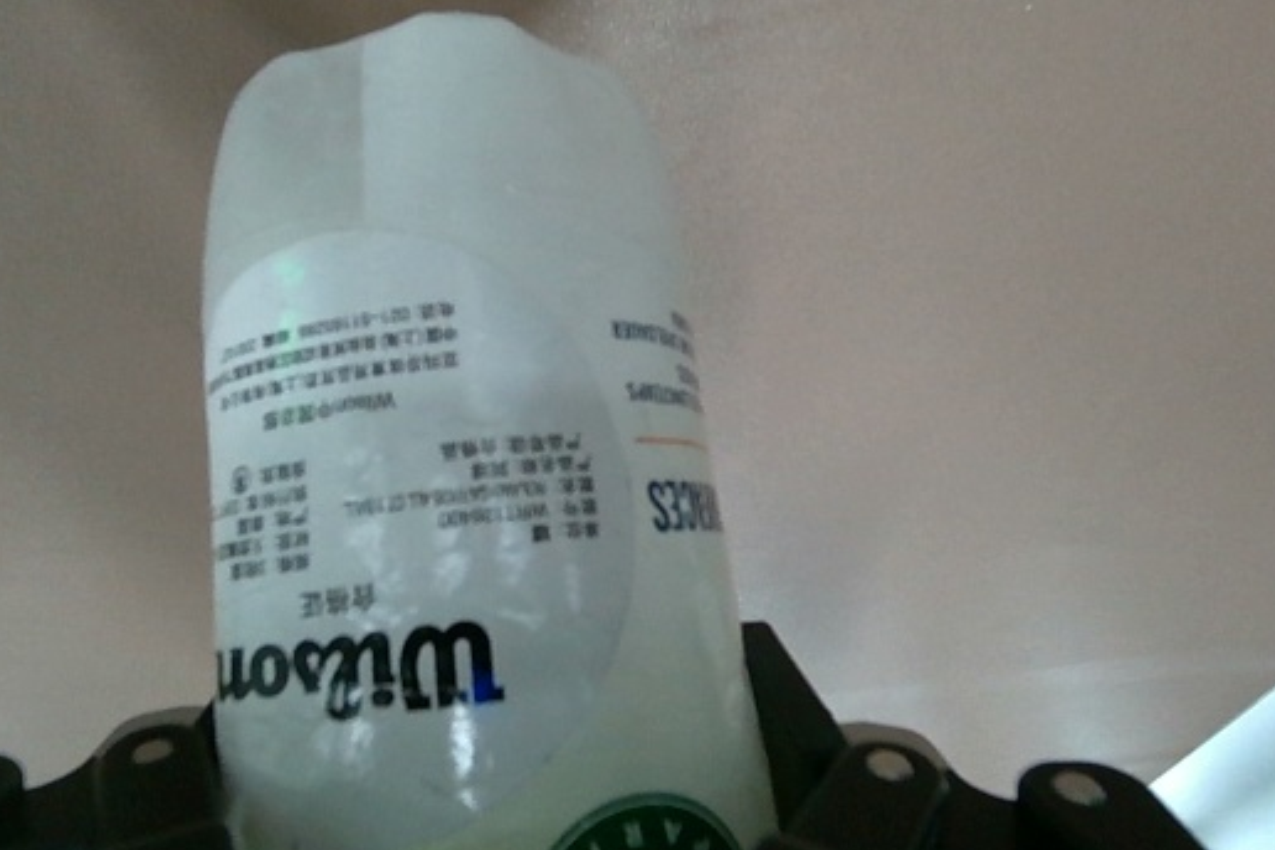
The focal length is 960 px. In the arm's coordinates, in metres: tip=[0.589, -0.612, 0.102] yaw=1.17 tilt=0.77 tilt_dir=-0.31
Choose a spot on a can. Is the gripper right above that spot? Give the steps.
Can: pixel (448, 510)
Spot straight below the gripper: (503, 239)
Gap right in the picture: about -0.005 m
Gap up in the picture: about 0.071 m, ignoring height (the point only appears below the landing spot because of the viewpoint)
Picture right, in the arm's axes = (cos(yaw), sin(yaw)) = (cos(1.17), sin(1.17)) = (0.390, 0.921)
Picture up, in the arm's axes = (-sin(yaw), cos(yaw)) = (-0.921, 0.390)
Move = gap right * picture right + gap up * picture up = -0.005 * (0.390, 0.921) + 0.071 * (-0.921, 0.390) = (-0.067, 0.023) m
Target = tip + move = (0.589, -0.612) + (-0.067, 0.023) = (0.522, -0.589) m
Length of the move = sqrt((-0.067)^2 + 0.023^2) = 0.071 m
Lined up (within 0.02 m)? 0.071 >= 0.02, so no
